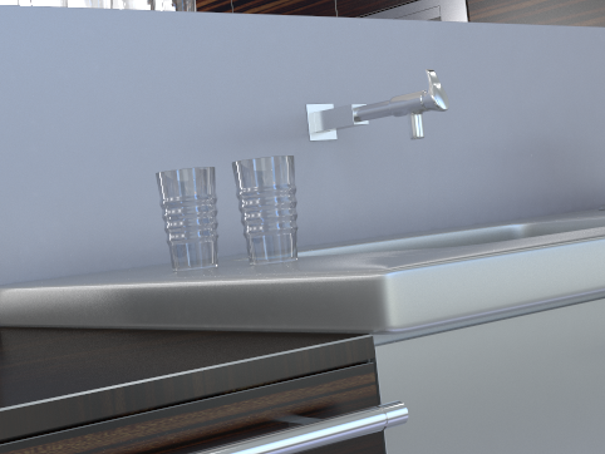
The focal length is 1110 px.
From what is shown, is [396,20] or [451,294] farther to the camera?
[396,20]

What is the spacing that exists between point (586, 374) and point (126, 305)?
491 millimetres

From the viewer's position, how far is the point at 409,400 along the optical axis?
3.25 feet

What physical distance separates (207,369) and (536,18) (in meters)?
4.20

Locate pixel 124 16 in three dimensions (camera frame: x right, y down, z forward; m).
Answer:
(-0.27, -0.32, 1.66)

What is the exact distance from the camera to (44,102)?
1.55 metres

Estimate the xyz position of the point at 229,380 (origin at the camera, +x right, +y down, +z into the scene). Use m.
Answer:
(-0.06, 0.12, 0.86)

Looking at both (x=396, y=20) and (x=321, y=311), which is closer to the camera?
(x=321, y=311)

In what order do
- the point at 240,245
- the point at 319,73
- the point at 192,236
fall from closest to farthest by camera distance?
the point at 192,236
the point at 240,245
the point at 319,73

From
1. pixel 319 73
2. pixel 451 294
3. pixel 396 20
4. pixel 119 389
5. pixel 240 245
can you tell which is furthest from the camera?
pixel 396 20

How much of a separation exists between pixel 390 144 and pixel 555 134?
491 millimetres

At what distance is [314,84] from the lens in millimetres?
1914

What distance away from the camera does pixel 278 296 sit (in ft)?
3.44

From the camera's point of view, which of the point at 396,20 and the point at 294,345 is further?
the point at 396,20

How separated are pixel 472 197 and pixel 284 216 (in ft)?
3.27

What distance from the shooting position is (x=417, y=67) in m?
2.09

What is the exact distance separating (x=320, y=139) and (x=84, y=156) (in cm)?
47

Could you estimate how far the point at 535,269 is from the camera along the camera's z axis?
1.08 m

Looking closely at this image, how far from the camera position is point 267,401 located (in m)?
0.88

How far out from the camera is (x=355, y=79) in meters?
1.98

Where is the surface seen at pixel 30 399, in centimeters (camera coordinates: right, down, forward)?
(-19, 12, 76)

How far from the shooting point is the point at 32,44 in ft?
5.07

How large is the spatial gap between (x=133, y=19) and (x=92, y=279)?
19.5 inches
